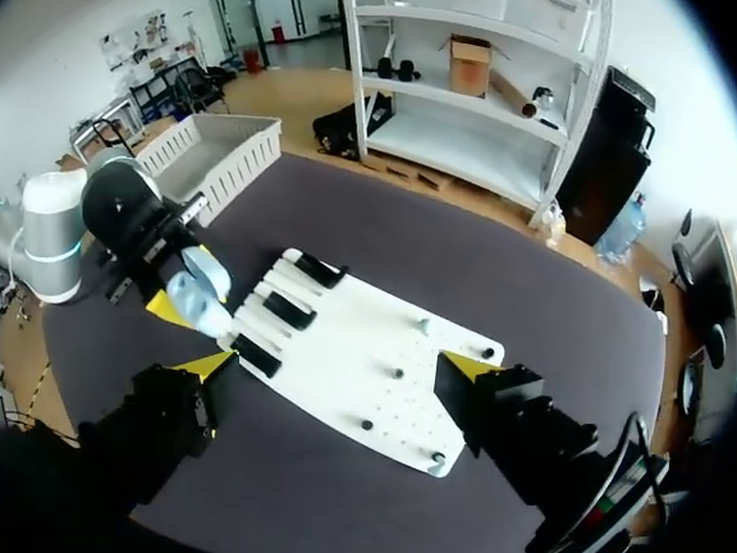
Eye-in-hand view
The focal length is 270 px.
Hey, which is nearer the camera, pixel (x=280, y=332) or pixel (x=239, y=105)?
Answer: pixel (x=280, y=332)
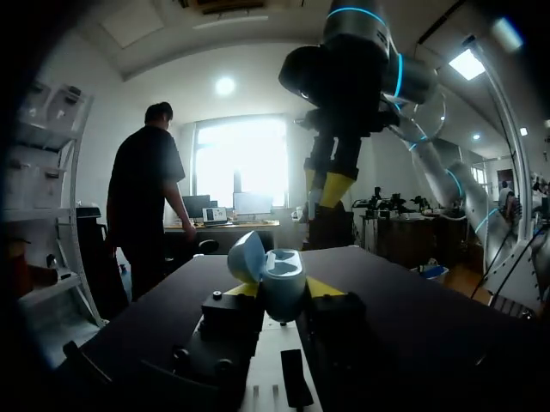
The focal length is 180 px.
Hey, which is nearer the camera, pixel (x=244, y=166) or pixel (x=271, y=58)?
Answer: pixel (x=271, y=58)
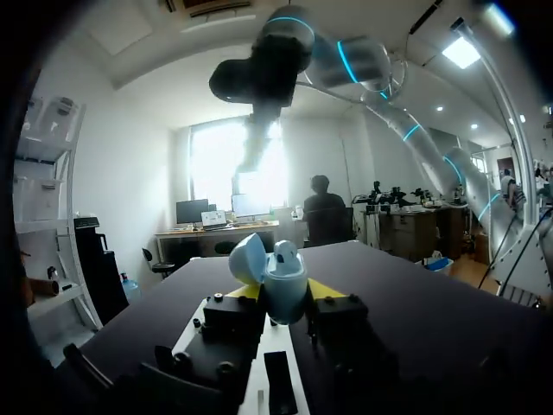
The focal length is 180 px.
Hey, which is nearer the camera, pixel (x=180, y=157) or pixel (x=138, y=196)?
Answer: pixel (x=138, y=196)
